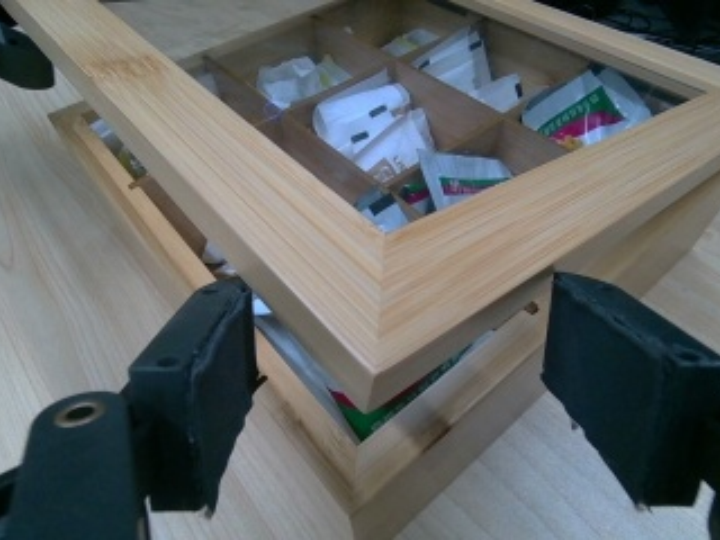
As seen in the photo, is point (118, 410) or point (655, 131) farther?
point (655, 131)

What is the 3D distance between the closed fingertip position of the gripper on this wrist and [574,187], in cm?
5.8

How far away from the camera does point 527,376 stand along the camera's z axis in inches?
6.18

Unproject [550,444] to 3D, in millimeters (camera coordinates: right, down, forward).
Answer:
(76, 70, 196)

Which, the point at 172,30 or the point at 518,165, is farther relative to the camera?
the point at 172,30

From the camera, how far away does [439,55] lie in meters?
0.26

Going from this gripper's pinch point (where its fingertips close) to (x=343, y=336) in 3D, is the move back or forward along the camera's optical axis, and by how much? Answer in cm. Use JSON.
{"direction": "back", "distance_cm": 2.9}

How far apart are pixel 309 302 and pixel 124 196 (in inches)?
5.29

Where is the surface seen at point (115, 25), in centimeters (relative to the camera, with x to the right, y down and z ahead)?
(-9.2, -9.2, 18.2)

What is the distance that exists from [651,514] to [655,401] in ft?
0.49

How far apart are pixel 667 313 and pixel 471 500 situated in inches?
5.24

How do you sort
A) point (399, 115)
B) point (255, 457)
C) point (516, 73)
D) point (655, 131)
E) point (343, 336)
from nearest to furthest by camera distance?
1. point (343, 336)
2. point (655, 131)
3. point (255, 457)
4. point (399, 115)
5. point (516, 73)

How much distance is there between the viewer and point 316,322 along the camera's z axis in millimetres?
86

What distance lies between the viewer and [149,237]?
0.17 meters

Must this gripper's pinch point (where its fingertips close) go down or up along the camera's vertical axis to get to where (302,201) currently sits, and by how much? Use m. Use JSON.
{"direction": "up", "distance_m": 0.022}

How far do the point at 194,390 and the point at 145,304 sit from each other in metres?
0.20

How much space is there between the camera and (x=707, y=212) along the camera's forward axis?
220 millimetres

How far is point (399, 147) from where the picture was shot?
0.749 ft

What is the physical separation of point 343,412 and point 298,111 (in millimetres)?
138

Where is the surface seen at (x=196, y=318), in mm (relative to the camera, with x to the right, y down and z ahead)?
(-26, 8, 77)

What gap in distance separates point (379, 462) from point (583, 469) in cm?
11.1

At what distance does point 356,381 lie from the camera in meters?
0.08

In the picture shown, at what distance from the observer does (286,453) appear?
198mm

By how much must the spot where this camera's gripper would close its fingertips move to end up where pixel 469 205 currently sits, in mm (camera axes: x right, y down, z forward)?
(17, -22, 3)

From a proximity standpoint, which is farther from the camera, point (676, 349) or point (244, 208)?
point (244, 208)

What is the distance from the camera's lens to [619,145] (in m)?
0.16

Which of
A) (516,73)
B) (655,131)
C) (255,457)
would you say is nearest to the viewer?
(655,131)
